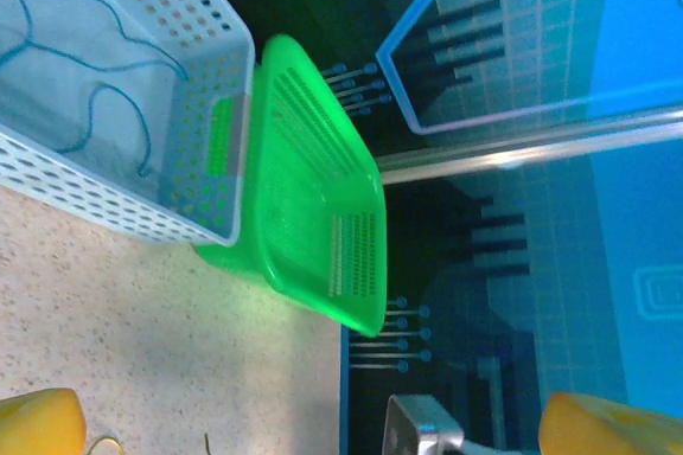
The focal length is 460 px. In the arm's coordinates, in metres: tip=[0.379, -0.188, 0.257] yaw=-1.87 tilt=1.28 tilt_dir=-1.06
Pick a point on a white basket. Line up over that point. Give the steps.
White basket: at (102, 217)
Where the gripper would land: left of the picture
Gap right in the picture ≈ 0.128 m
Gap up in the picture ≈ 0.119 m
Picture right, in the arm's axes = (cos(yaw), sin(yaw)) = (cos(-1.87), sin(-1.87)) = (-0.295, -0.956)
Picture up, in the arm's axes = (-sin(yaw), cos(yaw)) = (0.956, -0.295)
Move = gap right · picture right + gap up · picture up = 0.128 · (-0.295, -0.956) + 0.119 · (0.956, -0.295) = (0.076, -0.157) m
Goal = tip + move = (0.379, -0.188) + (0.076, -0.157) = (0.455, -0.345) m
Length of the move = √(0.076² + (-0.157)²) = 0.174 m
Lined up to begin with (within 0.02 m)? 0.174 ≥ 0.02, so no
